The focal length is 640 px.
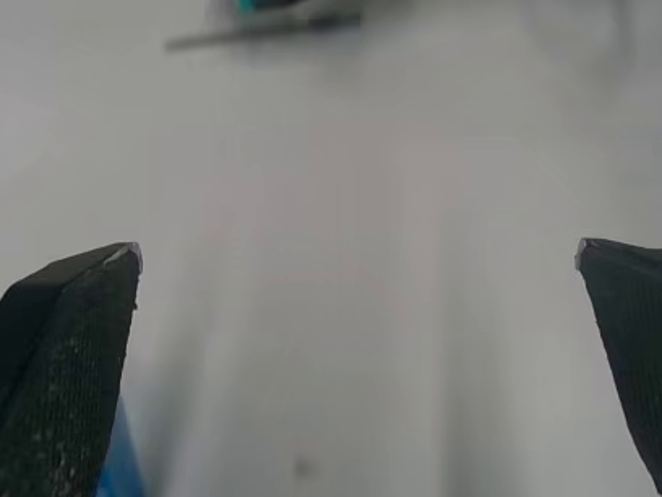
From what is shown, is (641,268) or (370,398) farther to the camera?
(370,398)

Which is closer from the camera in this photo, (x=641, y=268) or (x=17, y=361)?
(x=17, y=361)

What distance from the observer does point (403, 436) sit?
0.179 metres

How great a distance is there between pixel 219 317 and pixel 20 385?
0.143m

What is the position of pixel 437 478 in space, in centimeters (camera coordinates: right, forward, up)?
(2.7, 17.2, -6.0)

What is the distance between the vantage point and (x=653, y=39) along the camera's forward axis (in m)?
0.285

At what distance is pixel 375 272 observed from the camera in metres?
0.214

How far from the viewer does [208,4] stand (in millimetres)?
328

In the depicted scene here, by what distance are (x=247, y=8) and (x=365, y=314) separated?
0.145m

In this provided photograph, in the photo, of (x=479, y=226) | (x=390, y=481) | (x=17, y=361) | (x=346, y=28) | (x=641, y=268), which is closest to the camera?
(x=17, y=361)

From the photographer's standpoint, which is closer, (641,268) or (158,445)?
(641,268)

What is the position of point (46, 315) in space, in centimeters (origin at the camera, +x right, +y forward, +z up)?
(-3.2, 7.1, -0.8)

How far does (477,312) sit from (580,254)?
9.6 centimetres

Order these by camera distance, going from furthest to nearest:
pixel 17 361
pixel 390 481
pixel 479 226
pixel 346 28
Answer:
1. pixel 346 28
2. pixel 479 226
3. pixel 390 481
4. pixel 17 361

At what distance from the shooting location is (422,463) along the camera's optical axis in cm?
17.4

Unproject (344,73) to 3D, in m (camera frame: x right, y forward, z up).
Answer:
(0.006, 0.281, 0.078)

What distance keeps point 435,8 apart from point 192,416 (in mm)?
226

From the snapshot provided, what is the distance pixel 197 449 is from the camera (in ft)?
0.586

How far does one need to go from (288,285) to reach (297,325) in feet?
0.053

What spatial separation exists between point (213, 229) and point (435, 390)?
9.5cm

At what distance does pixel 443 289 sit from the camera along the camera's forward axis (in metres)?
0.208

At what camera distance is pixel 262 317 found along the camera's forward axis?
205 mm

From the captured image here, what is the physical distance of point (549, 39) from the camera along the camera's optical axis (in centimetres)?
28.9
